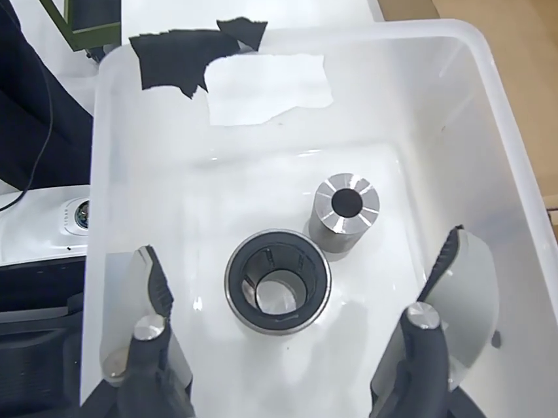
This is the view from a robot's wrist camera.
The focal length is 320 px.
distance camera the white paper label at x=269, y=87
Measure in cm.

Its depth is about 18.2cm.

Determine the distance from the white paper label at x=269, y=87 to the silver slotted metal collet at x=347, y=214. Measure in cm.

My estimate is 8.7cm.

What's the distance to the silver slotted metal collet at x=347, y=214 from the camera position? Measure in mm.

183mm.

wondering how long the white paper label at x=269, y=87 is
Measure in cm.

It comes to about 7.1cm.

